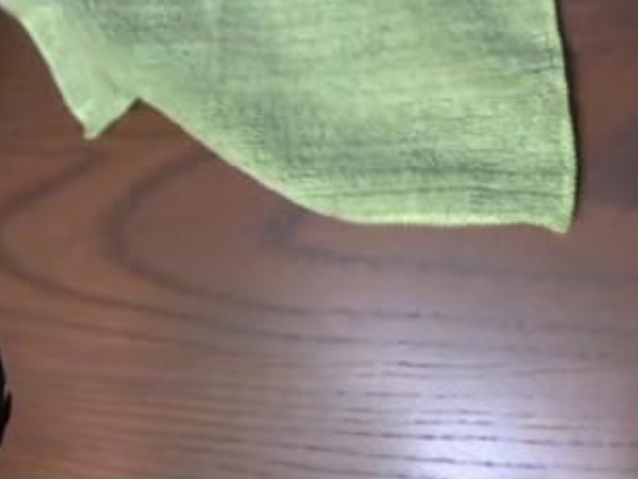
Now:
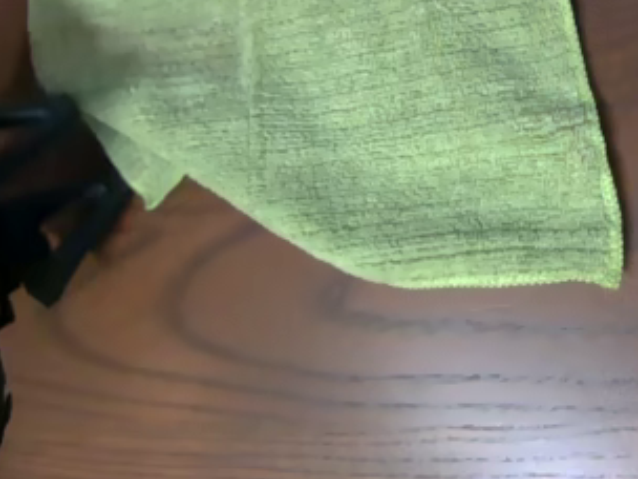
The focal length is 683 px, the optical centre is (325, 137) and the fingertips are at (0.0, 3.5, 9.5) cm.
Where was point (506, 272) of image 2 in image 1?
[458, 211]
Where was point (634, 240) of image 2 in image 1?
[586, 187]
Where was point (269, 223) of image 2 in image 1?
[222, 149]
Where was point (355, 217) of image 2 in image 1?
[311, 148]
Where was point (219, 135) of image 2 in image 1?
[179, 56]
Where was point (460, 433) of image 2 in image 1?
[396, 369]
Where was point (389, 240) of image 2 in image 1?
[343, 173]
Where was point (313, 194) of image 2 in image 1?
[270, 122]
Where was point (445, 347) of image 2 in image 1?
[389, 284]
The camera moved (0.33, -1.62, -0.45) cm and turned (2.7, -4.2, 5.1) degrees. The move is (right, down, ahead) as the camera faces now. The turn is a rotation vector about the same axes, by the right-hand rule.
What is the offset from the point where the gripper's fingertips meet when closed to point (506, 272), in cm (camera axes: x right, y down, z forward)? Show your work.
In image 1: (458, 211)
Lens distortion: small
With the camera's turn undone = (458, 211) rotated by (-2.7, 4.2, -5.1) degrees = (519, 231)
Disparity in y = 231 - 272 = -41 px
Pixels from centre = 231 - 137 = 94 px
Depth = (focal length · move down - pixels from centre · move ahead) / disparity = (683 · (-1.62) - 94 · (-0.45)) / (-41) = (-1106.46 - (-42.3)) / (-41) = -1064.16 / (-41) = 26.0 cm
Right of the camera = (x - centre x) · depth / focal length = (506 - 325) · 26.0 / 683 = 6.9 cm
Down from the camera = (y - centre y) · depth / focal length = (272 - 137) · 26.0 / 683 = 5.1 cm
Offset = (right, down, depth) - fingertips = (6.9, 5.1, 26.0) - (0.0, 3.5, 9.5) = (6.9, 1.6, 16.5) cm
Between the fingers? no
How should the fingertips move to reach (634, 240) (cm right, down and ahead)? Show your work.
In image 1: (586, 187)
Lens distortion: small
With the camera's turn undone = (586, 187) rotated by (-2.7, 4.2, -5.1) degrees = (651, 195)
Disparity in y = 195 - 240 = -45 px
Pixels from centre = 195 - 137 = 58 px
Depth = (focal length · move down - pixels from centre · move ahead) / disparity = (683 · (-1.62) - 58 · (-0.45)) / (-45) = (-1106.46 - (-26.1)) / (-45) = -1080.36 / (-45) = 24.0 cm
Right of the camera = (x - centre x) · depth / focal length = (634 - 325) · 24.0 / 683 = 10.9 cm
Down from the camera = (y - centre y) · depth / focal length = (240 - 137) · 24.0 / 683 = 3.6 cm
Offset = (right, down, depth) - fingertips = (10.9, 3.6, 24.0) - (0.0, 3.5, 9.5) = (10.9, 0.1, 14.5) cm
Between the fingers? no
